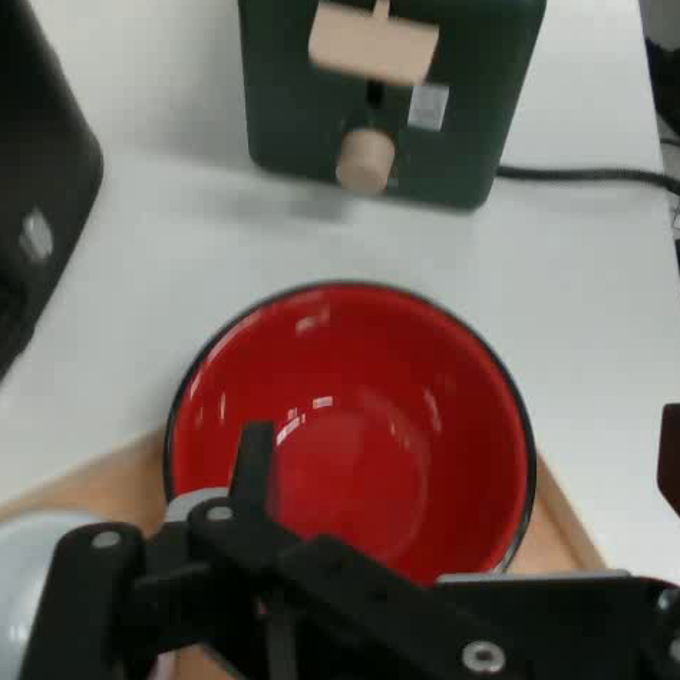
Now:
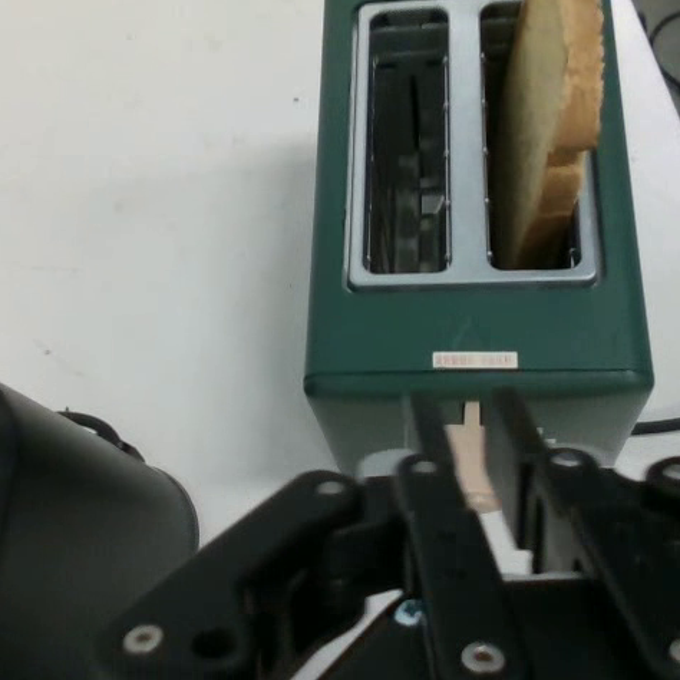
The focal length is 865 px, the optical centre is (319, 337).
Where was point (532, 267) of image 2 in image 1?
out of view
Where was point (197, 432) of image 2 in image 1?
[121, 100]
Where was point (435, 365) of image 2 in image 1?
out of view
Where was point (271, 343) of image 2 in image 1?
[210, 42]
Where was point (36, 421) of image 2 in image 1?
out of view
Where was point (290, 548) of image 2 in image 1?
out of view
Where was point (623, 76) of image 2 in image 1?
out of view
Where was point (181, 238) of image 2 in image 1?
out of view
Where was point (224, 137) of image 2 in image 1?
out of view
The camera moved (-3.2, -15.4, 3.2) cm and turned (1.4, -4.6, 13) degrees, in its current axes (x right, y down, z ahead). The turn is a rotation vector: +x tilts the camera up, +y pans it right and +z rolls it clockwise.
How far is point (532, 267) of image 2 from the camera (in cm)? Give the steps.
Match in image 1: out of view, so can't triangulate
Estimated depth ≈ 37.4 cm
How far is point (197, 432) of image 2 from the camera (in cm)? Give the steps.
Match in image 1: (121, 100)
Lens distortion: small
With the camera's turn undone = (121, 100) rotated by (-1.4, 4.6, -13) degrees = (149, 168)
Disparity in y = 168 − 432 = -264 px
Pixels from centre = 168 − 337 = -169 px
Depth = (focal length × move down − pixels from centre × move ahead) ÷ disparity = (865 × (-15.4) − (-169) × 3.2) ÷ (-264) = (-13321 − (-540.8)) ÷ (-264) = -12780.2 ÷ (-264) = 48.4 cm
